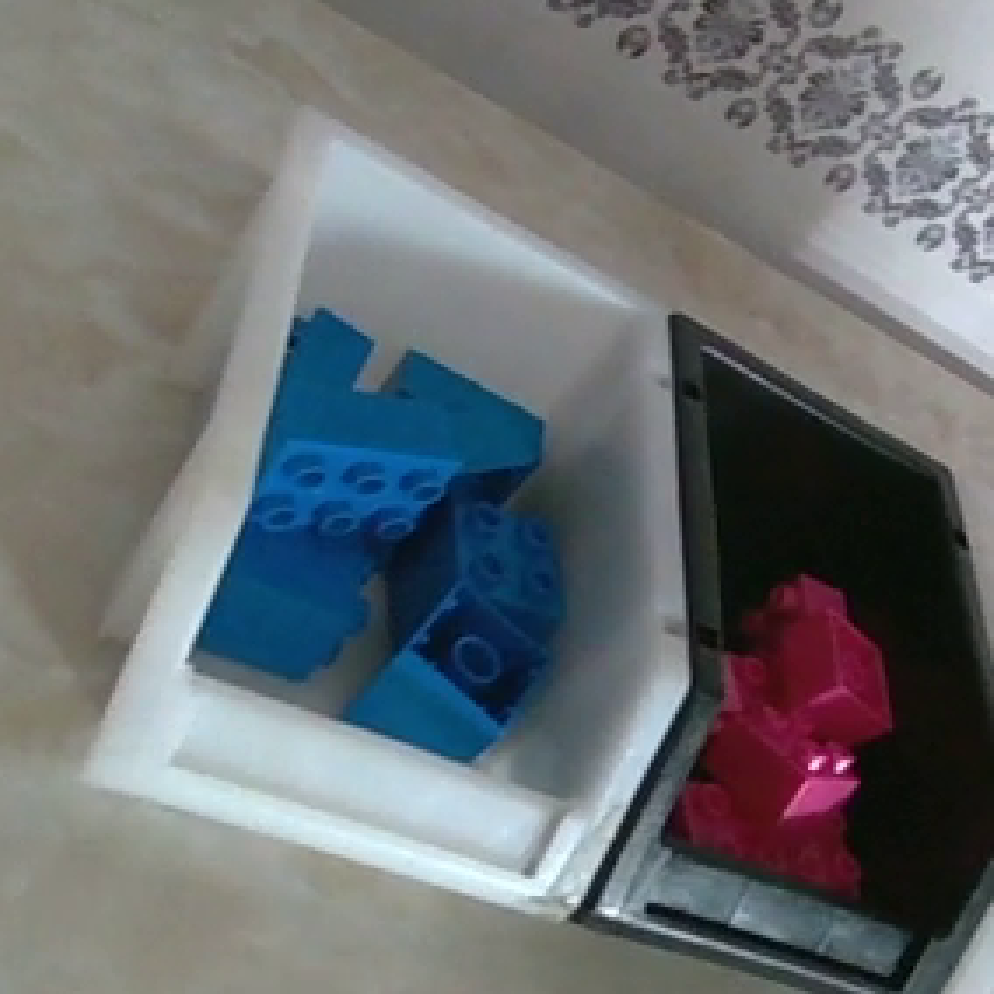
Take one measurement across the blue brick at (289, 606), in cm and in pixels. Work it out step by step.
Physical size ≈ 3.8 cm
Edge pixels: (271, 673), (310, 535)
Size in pixels = √((310 - 271)² + (673 - 535)²) = 143 px
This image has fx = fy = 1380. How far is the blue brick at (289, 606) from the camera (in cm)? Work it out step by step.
Depth = focal length · physical size / size in pixels = 1380 · 3.8 / 143 = 36.7 cm
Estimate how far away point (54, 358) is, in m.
0.369
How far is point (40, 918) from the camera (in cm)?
29.1
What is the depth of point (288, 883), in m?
0.331
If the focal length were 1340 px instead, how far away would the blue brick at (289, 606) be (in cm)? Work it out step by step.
Depth = focal length · physical size / size in pixels = 1340 · 3.8 / 143 = 35.6 cm
